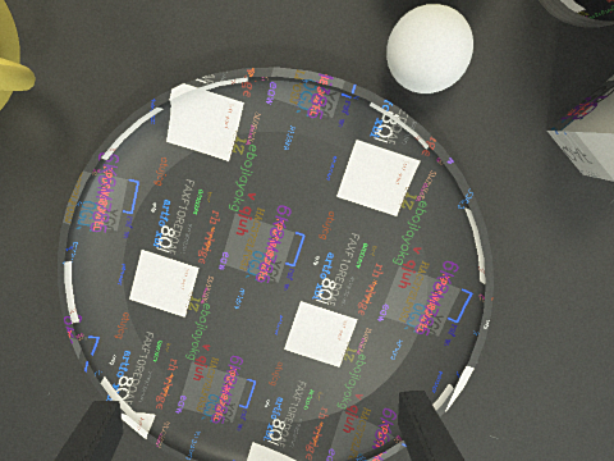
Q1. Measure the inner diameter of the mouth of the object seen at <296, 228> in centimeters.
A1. 21 centimetres

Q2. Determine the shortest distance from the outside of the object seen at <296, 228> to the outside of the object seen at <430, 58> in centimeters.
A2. 1 centimetre

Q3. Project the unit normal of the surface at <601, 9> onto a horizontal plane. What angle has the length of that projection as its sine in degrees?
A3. 90 degrees

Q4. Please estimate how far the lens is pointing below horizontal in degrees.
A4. 77 degrees

